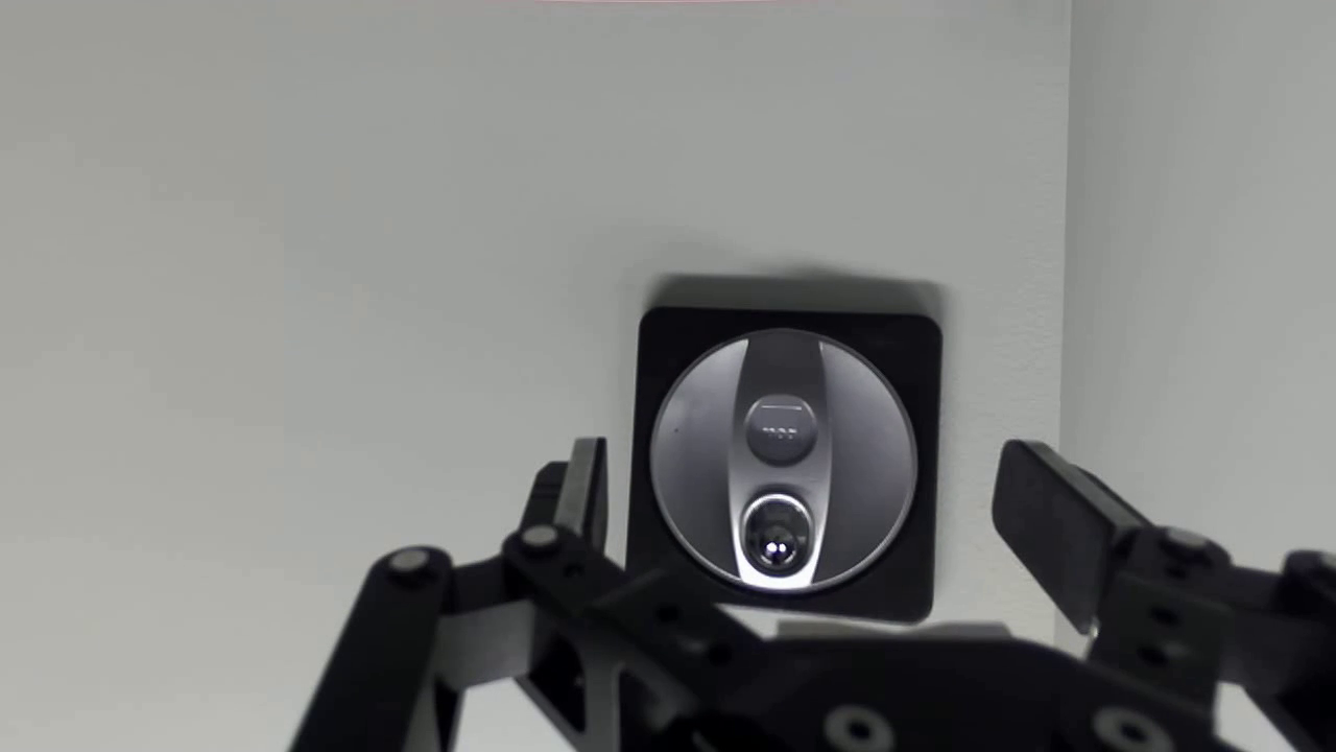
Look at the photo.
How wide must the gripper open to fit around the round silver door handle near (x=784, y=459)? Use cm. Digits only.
7.9
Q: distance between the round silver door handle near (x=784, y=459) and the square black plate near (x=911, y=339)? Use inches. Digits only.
2.1
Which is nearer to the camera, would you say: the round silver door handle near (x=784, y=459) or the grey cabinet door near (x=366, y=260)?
round silver door handle
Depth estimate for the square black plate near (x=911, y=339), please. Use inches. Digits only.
8.4
